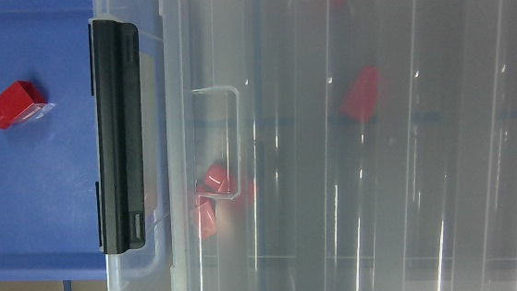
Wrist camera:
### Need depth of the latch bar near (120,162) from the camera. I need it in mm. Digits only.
318

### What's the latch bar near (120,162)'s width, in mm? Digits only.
31

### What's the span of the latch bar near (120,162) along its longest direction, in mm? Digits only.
169

